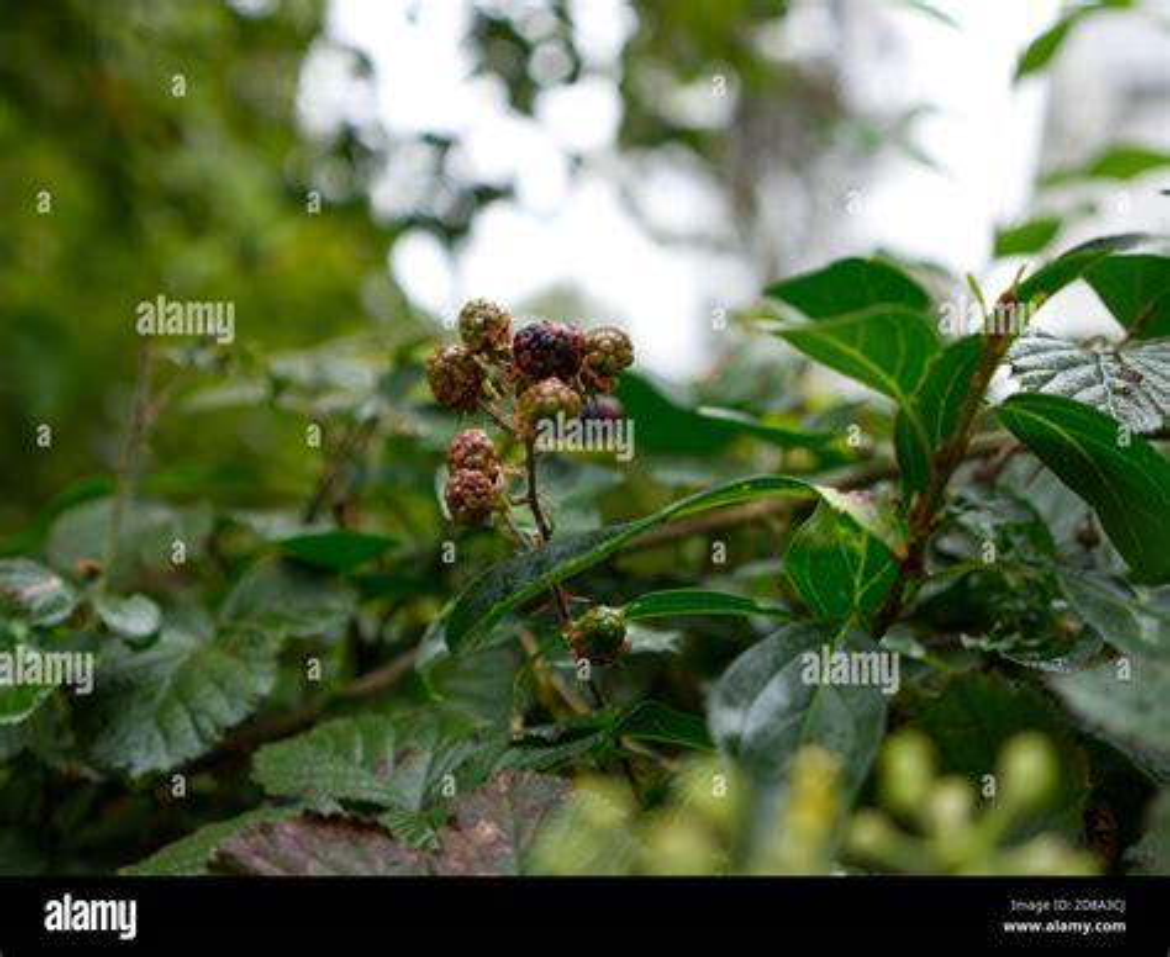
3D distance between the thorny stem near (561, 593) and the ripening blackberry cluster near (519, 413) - 1.5 inches
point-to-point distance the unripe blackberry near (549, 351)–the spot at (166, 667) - 6.1 inches
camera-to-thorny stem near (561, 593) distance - 16.1 inches
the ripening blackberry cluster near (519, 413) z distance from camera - 15.5 inches
